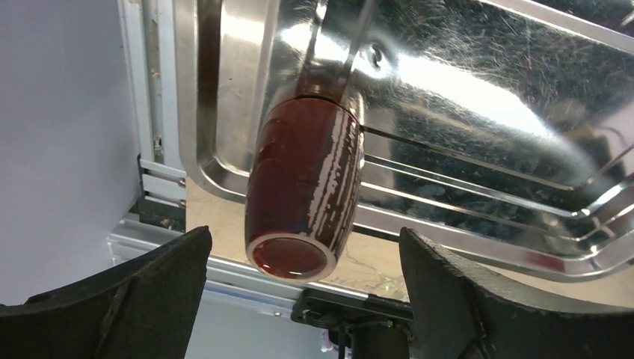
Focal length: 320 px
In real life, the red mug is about 9.5 centimeters long.
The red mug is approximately 5.4 centimeters in width.
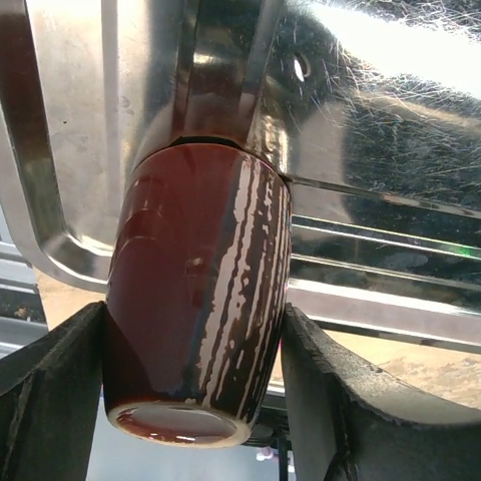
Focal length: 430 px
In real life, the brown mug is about 9.2 centimeters long.
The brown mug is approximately 5.2 centimeters in width.
